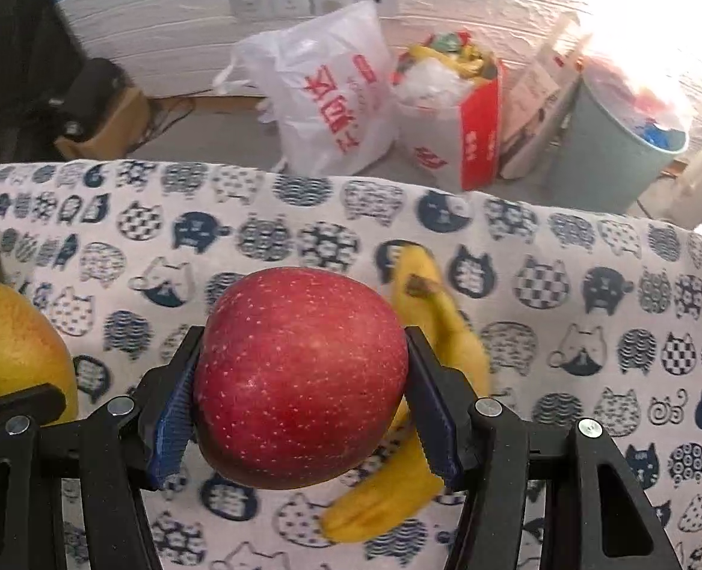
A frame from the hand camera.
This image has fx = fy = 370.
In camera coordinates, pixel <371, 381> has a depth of 9 centimetres.
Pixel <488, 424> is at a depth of 8 centimetres.
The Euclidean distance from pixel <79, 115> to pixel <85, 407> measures 78 centimetres.
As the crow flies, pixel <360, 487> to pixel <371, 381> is 13 centimetres.
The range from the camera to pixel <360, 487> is 19 centimetres.
